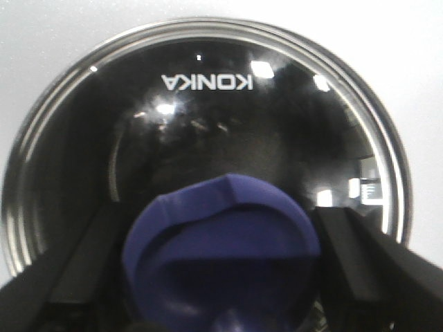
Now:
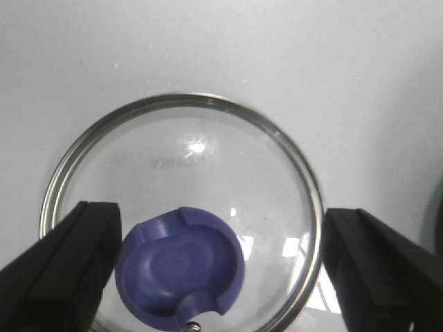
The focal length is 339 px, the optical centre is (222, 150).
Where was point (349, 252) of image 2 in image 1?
on the gripper
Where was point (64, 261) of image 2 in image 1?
on the gripper
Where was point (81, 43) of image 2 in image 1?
out of view
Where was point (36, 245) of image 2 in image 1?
on the gripper
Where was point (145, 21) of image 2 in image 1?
out of view
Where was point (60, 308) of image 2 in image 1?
on the gripper
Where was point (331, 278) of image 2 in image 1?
on the gripper
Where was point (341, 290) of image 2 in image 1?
on the gripper
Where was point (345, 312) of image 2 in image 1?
on the gripper
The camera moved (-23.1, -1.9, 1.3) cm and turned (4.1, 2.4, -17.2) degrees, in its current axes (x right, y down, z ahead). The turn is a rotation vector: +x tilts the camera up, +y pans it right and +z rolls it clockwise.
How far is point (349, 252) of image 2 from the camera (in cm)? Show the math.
Match in image 1: it moves with the camera, so can't triangulate
Estimated depth ≈ 8.6 cm
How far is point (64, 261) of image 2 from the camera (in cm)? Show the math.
Match in image 1: it moves with the camera, so can't triangulate
Estimated depth ≈ 7.8 cm
